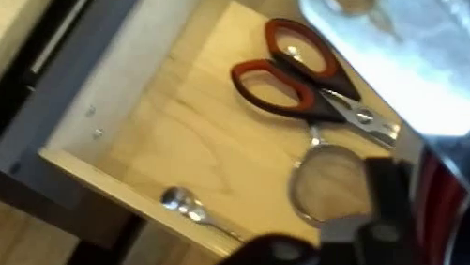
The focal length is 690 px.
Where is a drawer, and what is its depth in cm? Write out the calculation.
Location: (134, 125)
Edges: (90, 3), (308, 143)
Apparent size = √((308 − 90)² + (143 − 3)²) = 259 px
True size ≈ 22.6 cm
Depth = focal length × true size ÷ apparent size = 690 × 22.6 ÷ 259 = 60.2 cm
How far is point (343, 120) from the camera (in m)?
0.62
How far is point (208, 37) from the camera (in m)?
0.67
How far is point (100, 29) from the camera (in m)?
0.55
